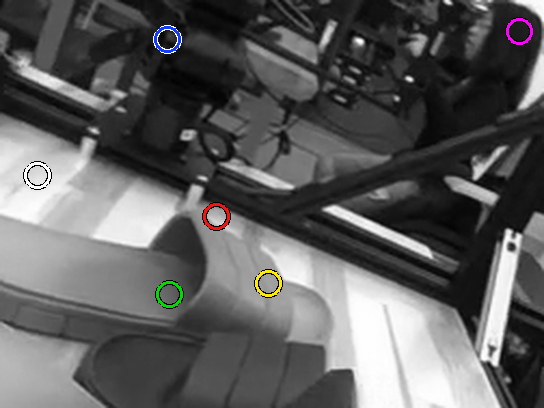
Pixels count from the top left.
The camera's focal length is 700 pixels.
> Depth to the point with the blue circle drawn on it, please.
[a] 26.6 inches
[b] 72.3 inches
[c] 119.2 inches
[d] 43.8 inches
[a]
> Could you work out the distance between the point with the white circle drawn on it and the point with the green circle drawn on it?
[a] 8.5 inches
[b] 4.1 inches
[a]
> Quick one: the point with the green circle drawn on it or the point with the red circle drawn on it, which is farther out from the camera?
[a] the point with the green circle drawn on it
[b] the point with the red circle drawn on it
[b]
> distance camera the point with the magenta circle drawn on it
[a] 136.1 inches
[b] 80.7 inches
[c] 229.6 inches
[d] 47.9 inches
[b]
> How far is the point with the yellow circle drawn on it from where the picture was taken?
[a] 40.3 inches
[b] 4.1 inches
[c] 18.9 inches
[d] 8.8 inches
[c]
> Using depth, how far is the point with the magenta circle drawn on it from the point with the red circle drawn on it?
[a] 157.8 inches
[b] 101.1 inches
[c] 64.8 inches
[c]
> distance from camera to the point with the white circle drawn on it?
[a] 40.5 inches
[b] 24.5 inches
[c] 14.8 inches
[b]
